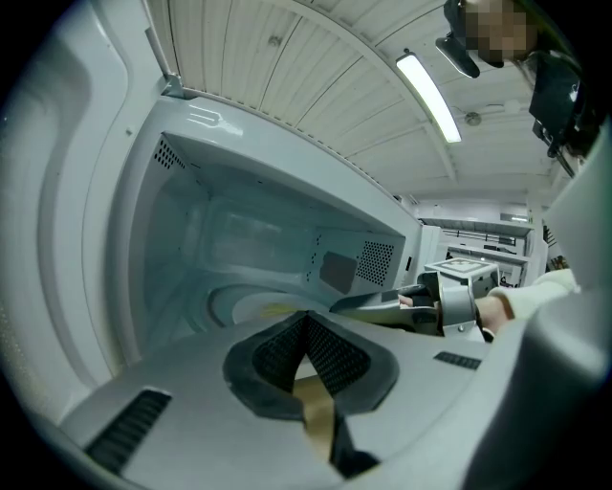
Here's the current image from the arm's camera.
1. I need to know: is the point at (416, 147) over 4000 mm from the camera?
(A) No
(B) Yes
(A)
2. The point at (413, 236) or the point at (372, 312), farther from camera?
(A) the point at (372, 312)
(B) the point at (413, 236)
(B)
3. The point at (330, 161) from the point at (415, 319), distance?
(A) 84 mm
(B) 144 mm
(B)
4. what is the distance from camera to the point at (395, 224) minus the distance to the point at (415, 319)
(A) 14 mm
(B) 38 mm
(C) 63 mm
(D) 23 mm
(C)
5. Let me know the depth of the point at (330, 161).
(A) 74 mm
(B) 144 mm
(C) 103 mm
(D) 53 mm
(C)
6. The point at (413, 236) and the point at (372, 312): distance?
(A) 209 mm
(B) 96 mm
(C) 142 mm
(C)
